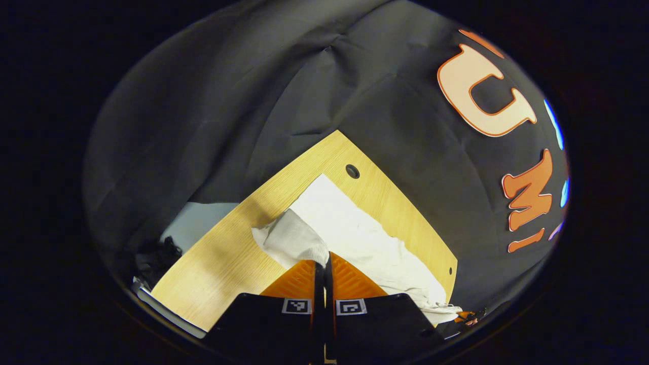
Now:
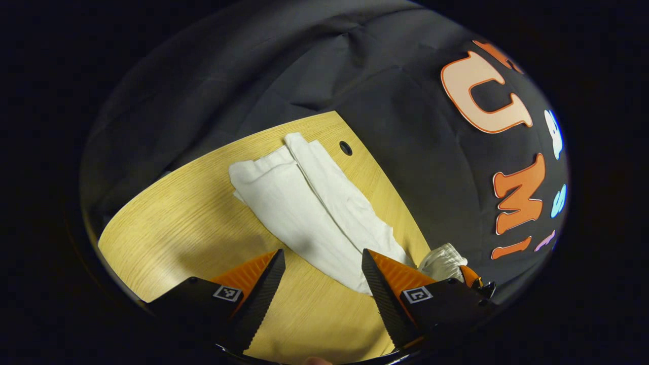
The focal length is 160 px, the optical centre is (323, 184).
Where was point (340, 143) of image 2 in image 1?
[347, 167]
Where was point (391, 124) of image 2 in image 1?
[395, 138]
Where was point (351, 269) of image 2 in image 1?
hidden
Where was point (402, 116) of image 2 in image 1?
[404, 129]
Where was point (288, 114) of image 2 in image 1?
[292, 148]
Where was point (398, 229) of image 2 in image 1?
[411, 241]
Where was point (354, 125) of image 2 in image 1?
[359, 142]
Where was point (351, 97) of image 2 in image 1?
[351, 114]
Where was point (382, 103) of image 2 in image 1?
[383, 117]
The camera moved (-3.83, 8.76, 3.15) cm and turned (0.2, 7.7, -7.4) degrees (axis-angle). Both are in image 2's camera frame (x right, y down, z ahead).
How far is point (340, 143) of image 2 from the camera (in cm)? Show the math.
In image 1: (347, 167)
Lens distortion: too large to triangulate
Depth ≈ 47.9 cm
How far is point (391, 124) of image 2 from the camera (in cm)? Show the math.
In image 1: (395, 138)
Lens distortion: too large to triangulate
Depth ≈ 48.9 cm
